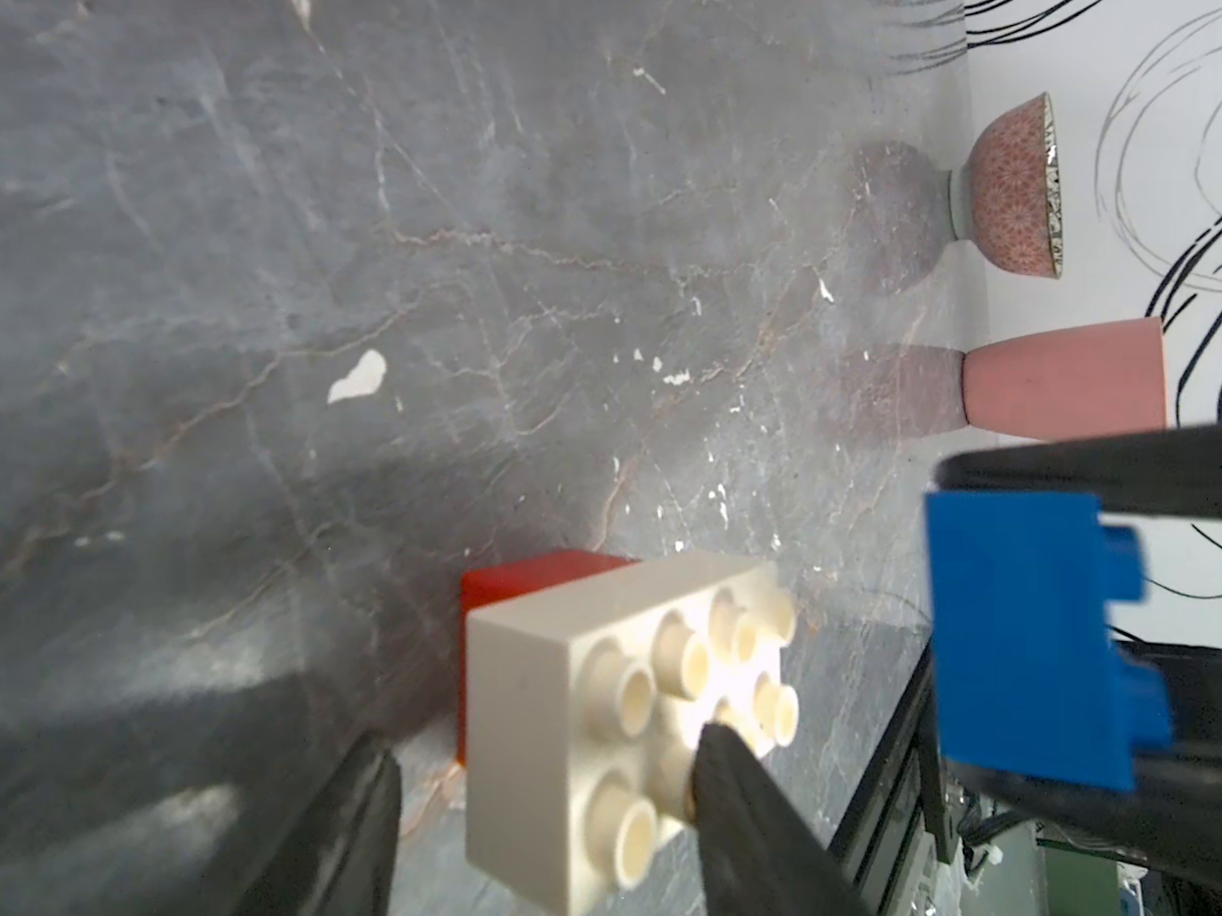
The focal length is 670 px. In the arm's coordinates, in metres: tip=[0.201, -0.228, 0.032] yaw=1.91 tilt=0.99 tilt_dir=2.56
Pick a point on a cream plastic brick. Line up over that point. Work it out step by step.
Cream plastic brick: pixel (577, 695)
Where the gripper would land: (540, 748)
Gap right in the picture ≈ -0.007 m, after correcting for the viewing angle (in raw pixels, the point is right of the landing spot)
Gap up in the picture ≈ 0.012 m
Picture right, in the arm's axes = (cos(yaw), sin(yaw)) = (cos(1.91), sin(1.91)) = (-0.333, 0.943)
Picture up, in the arm's axes = (-sin(yaw), cos(yaw)) = (-0.943, -0.333)
Move = gap right × picture right + gap up × picture up = -0.007 × (-0.333, 0.943) + 0.012 × (-0.943, -0.333) = (-0.009, -0.011) m
New position = tip + move = (0.201, -0.228) + (-0.009, -0.011) = (0.192, -0.239) m
Distance to move = √((-0.009)² + (-0.011)²) = 0.014 m
Lined up already (within 0.02 m)? 0.014 < 0.02, so yes
